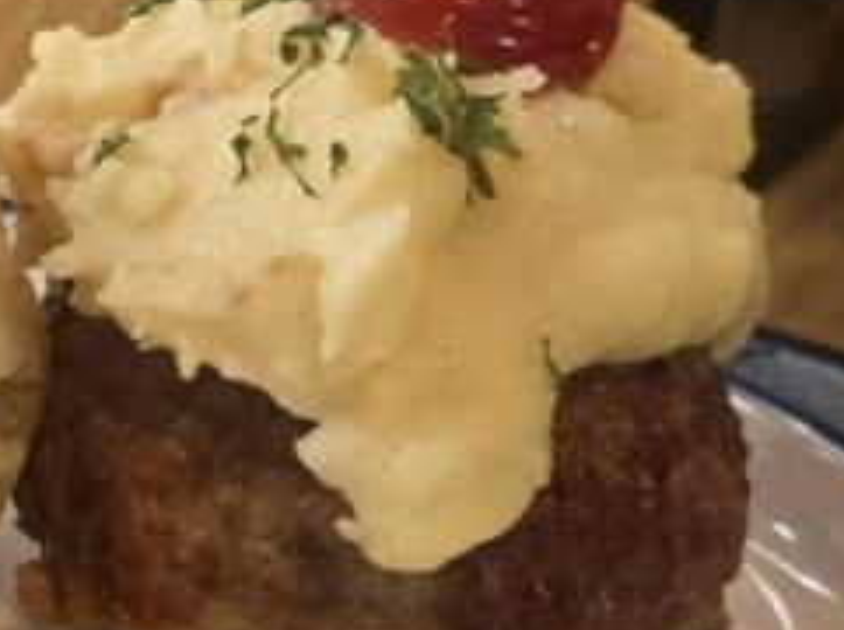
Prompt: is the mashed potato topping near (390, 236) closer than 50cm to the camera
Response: yep

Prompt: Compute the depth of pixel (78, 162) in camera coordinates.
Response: From where the picture was taken, pixel (78, 162) is about 35.9cm away.

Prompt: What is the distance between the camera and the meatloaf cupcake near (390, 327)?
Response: The distance from the camera to the meatloaf cupcake near (390, 327) is 33.2cm.

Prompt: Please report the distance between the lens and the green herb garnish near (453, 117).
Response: In this image, the depth of the green herb garnish near (453, 117) is roughly 34.0cm.

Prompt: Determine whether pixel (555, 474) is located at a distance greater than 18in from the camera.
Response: nope

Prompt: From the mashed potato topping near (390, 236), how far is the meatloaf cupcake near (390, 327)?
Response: The meatloaf cupcake near (390, 327) lies at a distance from the mashed potato topping near (390, 236) of about 0.8cm.

